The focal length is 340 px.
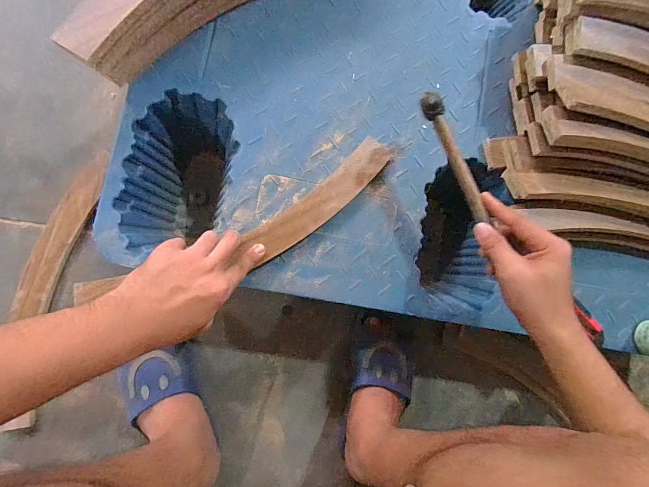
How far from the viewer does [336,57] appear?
1.663 feet

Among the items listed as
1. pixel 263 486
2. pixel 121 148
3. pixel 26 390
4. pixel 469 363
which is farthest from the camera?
pixel 469 363

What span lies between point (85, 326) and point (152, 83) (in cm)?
34.2

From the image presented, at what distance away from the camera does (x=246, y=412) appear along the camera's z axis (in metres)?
0.578

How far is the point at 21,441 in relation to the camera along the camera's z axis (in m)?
0.530

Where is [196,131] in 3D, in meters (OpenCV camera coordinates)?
(-0.196, -0.171, 0.525)

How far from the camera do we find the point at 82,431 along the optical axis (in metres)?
0.543

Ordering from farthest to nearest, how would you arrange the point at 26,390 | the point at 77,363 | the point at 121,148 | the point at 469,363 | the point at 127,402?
the point at 469,363
the point at 127,402
the point at 121,148
the point at 77,363
the point at 26,390

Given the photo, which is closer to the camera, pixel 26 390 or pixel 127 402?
pixel 26 390

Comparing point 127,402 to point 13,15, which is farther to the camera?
point 13,15

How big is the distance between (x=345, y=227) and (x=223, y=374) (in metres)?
0.320

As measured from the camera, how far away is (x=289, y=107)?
0.493 metres

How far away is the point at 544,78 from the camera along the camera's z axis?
467mm

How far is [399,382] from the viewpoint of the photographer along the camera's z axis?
557 mm

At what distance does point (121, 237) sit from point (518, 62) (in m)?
0.601

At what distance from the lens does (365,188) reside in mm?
488

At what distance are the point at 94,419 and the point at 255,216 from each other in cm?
42.9

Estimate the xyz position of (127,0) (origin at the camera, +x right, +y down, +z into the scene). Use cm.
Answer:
(-22.2, -27.2, 38.6)

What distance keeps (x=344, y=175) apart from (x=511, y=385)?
504mm

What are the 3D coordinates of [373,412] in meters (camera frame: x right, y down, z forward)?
(0.074, 0.257, 0.522)

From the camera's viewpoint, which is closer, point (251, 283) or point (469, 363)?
point (251, 283)

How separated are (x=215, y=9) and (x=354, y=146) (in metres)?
0.269

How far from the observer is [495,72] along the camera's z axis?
0.537 m
